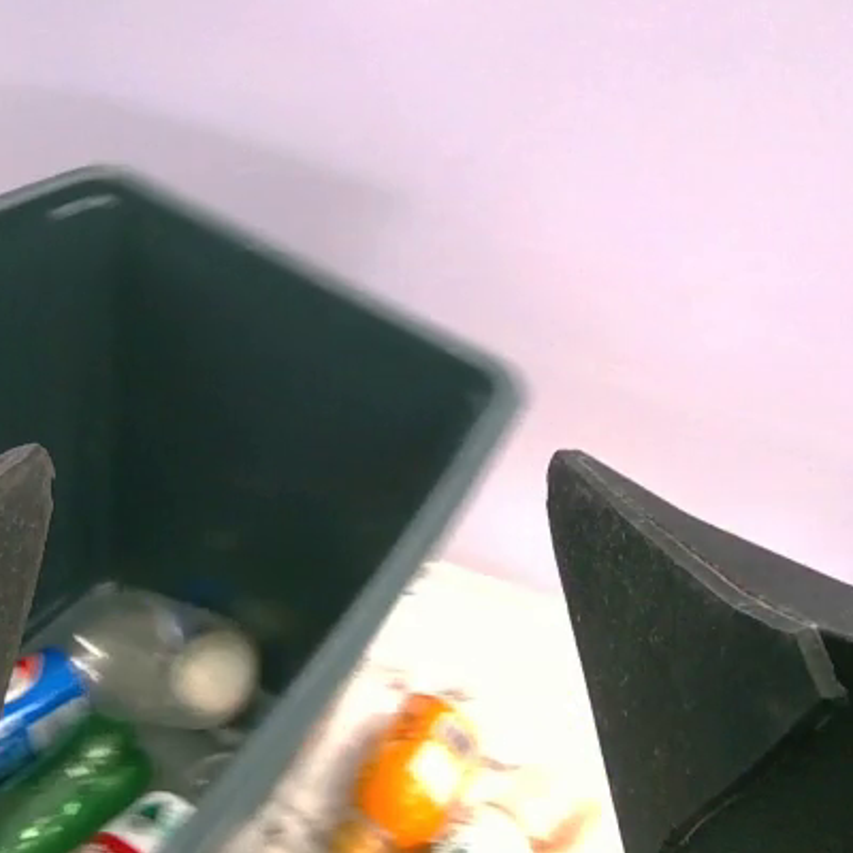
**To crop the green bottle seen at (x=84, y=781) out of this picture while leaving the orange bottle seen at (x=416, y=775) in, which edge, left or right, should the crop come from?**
Left

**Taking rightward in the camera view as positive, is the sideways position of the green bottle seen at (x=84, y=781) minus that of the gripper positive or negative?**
Negative

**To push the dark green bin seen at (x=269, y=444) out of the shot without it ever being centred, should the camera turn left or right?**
Right

